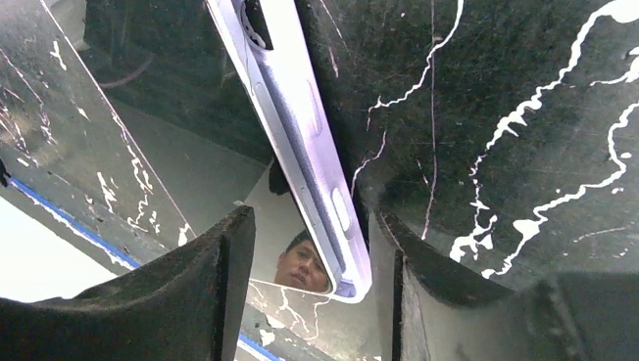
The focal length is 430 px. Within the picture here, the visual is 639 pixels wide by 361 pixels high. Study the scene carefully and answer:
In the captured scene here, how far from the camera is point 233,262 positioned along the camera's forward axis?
120 millimetres

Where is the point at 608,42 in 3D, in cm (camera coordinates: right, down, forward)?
(6.0, -2.9, 8.5)

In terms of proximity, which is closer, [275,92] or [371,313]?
[275,92]

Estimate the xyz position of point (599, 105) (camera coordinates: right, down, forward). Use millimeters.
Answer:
(64, -17, 94)

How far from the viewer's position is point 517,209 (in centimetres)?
12.4

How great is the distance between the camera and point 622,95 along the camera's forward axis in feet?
0.296

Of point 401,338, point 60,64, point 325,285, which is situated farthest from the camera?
point 60,64

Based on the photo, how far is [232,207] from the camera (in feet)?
0.604

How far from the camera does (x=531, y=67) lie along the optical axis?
0.316 ft

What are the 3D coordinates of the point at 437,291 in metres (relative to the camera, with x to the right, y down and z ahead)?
(0.020, 0.019, 0.073)

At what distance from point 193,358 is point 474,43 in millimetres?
93

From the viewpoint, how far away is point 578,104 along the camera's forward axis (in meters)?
0.096

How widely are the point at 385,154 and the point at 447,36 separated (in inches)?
1.77

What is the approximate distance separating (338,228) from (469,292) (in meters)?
0.084

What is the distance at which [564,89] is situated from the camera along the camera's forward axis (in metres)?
0.096

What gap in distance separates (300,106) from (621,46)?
0.270ft

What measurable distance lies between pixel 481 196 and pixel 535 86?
40 mm

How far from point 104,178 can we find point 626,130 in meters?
0.271

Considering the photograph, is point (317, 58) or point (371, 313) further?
point (371, 313)

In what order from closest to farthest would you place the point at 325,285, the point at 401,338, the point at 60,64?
the point at 401,338 → the point at 325,285 → the point at 60,64

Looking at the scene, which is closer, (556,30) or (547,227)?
(556,30)

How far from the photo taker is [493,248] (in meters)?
0.139

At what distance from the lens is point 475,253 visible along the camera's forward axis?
14.5cm
